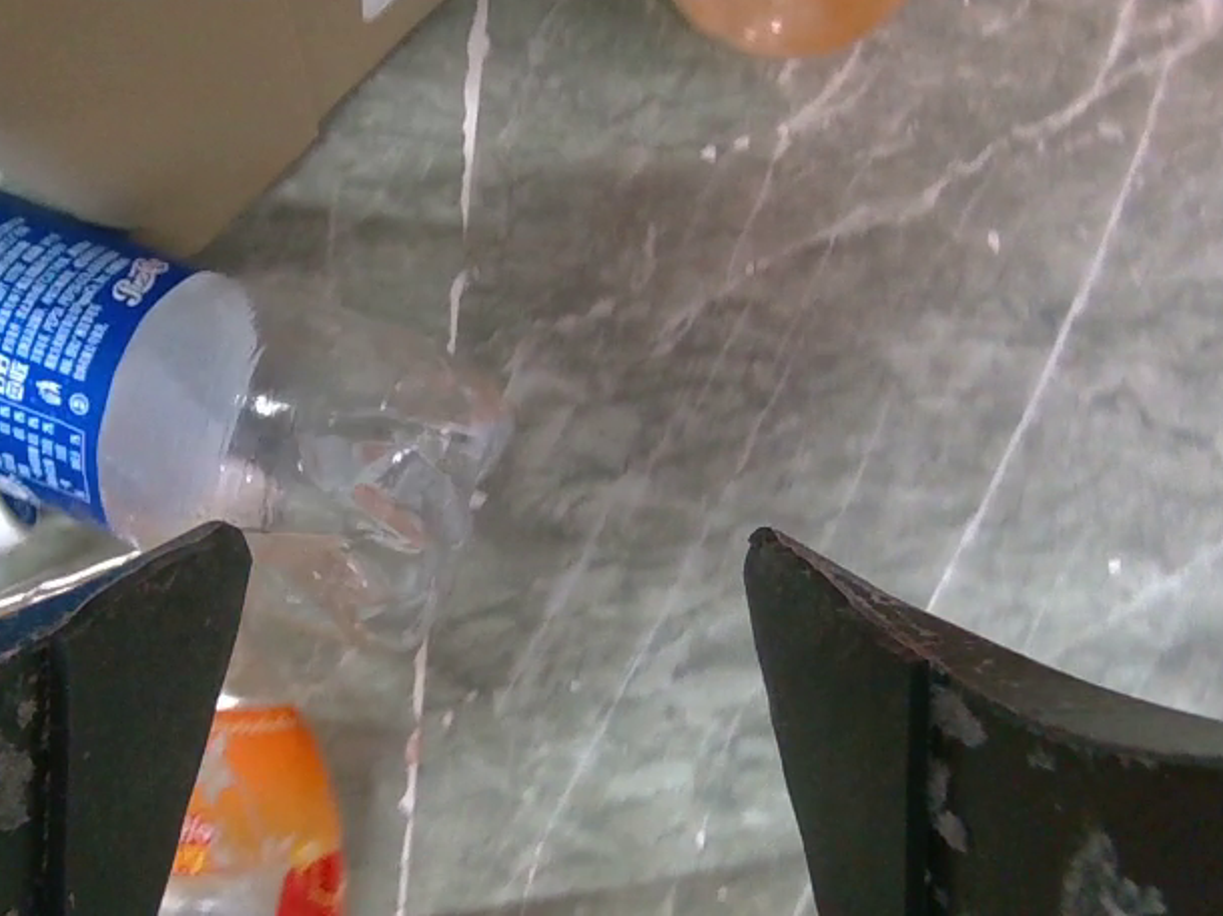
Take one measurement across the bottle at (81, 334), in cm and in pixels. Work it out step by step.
Physical size ≈ 5.5 cm
Endpoints: (20, 491), (120, 234)
Size in the image = √((120 - 20)² + (491 - 234)²) = 276 px
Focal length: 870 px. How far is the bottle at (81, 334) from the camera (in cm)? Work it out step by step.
Depth = focal length × physical size / size in the image = 870 × 5.5 / 276 = 17.3 cm
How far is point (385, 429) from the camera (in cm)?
22.5
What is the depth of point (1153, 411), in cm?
27.0
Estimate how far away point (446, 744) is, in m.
0.239
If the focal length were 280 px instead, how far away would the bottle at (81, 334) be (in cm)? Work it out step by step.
Depth = focal length × physical size / size in the image = 280 × 5.5 / 276 = 5.6 cm
